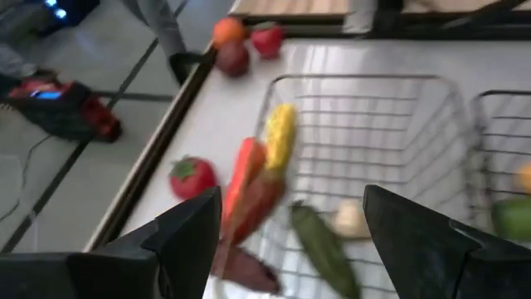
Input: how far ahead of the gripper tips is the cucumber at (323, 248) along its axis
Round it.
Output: about 16 centimetres
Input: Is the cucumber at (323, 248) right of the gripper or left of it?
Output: right
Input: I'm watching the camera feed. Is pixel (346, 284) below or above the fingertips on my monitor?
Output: below
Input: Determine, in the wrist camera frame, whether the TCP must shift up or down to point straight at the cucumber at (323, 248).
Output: down
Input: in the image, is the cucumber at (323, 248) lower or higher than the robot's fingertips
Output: lower
